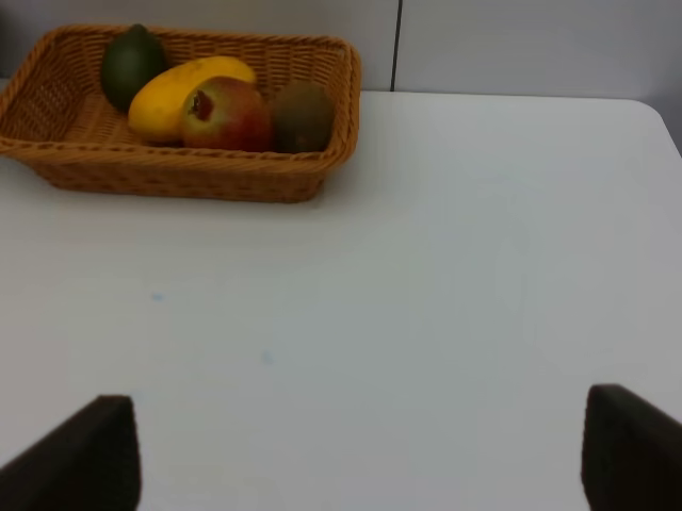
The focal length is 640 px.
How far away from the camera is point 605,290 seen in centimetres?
49.9

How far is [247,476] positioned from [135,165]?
0.821ft

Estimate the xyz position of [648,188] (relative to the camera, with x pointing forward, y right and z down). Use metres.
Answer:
(0.583, 0.277, -0.064)

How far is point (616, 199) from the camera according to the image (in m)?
0.572

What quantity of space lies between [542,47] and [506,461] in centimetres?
42.1

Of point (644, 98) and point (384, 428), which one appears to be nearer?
point (384, 428)

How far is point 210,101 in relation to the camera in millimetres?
513

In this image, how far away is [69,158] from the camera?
19.33 inches

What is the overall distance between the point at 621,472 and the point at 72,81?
0.644 meters

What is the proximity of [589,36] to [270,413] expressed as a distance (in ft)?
1.556

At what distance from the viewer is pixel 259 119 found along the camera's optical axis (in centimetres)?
52.8

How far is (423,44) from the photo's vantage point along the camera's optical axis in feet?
2.096

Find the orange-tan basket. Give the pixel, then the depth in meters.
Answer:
[161,177], 0.527 meters

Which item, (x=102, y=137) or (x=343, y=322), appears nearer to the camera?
(x=343, y=322)

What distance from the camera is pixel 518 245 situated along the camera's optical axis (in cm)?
53.0

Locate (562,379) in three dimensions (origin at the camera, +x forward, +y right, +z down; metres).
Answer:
(0.442, 0.152, 0.082)

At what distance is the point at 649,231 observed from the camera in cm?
54.6

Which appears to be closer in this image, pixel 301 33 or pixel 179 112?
pixel 179 112
